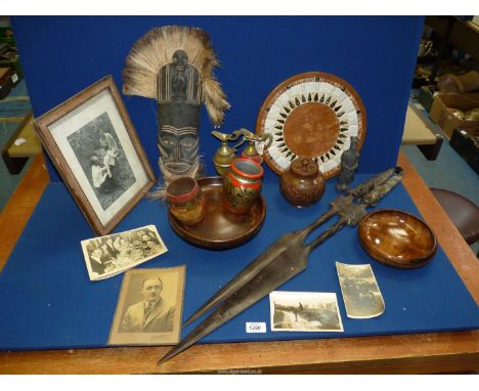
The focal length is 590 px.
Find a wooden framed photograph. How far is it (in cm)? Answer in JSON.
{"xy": [97, 154], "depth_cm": 127.6}
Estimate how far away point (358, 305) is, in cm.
117.6
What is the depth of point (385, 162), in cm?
151.6
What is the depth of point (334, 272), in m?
1.24
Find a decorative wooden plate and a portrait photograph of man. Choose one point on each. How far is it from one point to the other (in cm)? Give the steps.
Decorative wooden plate: at (311, 121), depth ≈ 139.3 cm
Portrait photograph of man: at (149, 307), depth ≈ 116.5 cm
Gap across the image ≈ 52.4 cm
Depth gap = 139.3 − 116.5 = 22.8 cm
Straight-line distance = √(gap across the image² + depth gap²) = √(52.4² + 22.8²) = 57.1 cm
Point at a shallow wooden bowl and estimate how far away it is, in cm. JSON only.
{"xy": [220, 220], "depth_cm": 131.5}
